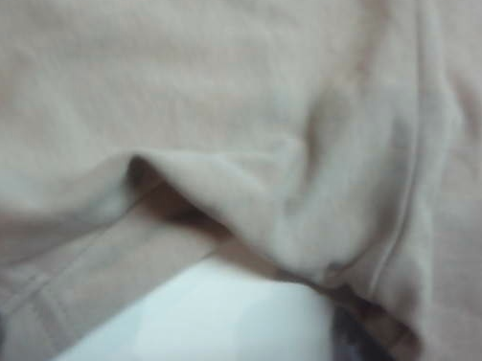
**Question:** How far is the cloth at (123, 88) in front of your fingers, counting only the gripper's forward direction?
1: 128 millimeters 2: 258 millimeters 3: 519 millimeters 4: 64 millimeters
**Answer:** 4

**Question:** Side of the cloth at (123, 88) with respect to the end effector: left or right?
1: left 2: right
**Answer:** 1

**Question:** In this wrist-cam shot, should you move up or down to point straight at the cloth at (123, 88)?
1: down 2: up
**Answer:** 2

